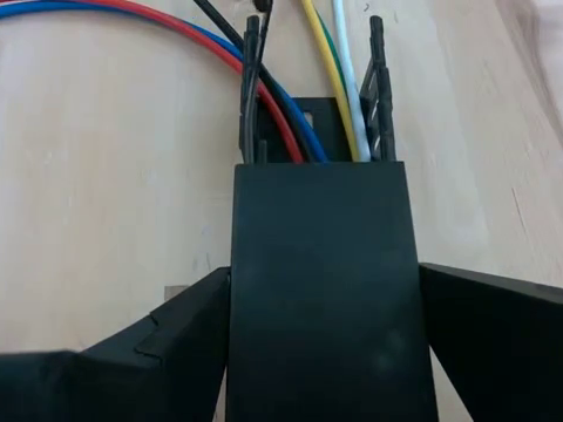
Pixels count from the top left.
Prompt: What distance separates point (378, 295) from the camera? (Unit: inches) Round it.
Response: 4

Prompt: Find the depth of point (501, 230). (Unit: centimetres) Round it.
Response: 16

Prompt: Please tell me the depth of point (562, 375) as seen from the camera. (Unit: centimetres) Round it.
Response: 6

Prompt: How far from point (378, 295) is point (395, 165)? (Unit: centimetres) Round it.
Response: 4

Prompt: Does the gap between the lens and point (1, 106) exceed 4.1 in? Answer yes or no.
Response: yes

